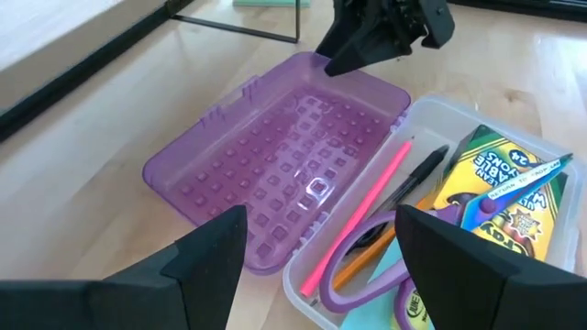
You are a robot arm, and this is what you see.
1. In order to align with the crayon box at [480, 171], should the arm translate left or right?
Right.
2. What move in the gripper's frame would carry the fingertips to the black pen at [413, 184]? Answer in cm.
In the end effector's own frame, reaching the black pen at [413, 184] takes a move of 8.7 centimetres right, 4.2 centimetres down and 13.2 centimetres forward.
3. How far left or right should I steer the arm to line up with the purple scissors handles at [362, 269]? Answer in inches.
Roughly 1.4 inches right for the purple scissors handles at [362, 269].
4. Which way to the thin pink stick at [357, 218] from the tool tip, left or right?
Should be right.
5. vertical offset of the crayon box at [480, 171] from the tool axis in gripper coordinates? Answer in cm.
The up/down move of the end effector in its own frame that lines it up with the crayon box at [480, 171] is 2.0 centimetres down.
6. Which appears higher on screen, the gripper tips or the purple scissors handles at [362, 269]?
In the photo, the gripper tips appear higher than the purple scissors handles at [362, 269].
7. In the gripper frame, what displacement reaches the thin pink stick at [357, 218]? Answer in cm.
In the end effector's own frame, reaching the thin pink stick at [357, 218] takes a move of 3.6 centimetres right, 5.8 centimetres down and 10.3 centimetres forward.
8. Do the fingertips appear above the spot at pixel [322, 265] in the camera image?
Yes.
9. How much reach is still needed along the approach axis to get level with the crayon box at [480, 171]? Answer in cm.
About 10.5 centimetres along the axis.
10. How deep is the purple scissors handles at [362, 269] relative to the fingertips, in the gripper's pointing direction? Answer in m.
0.073 metres more.
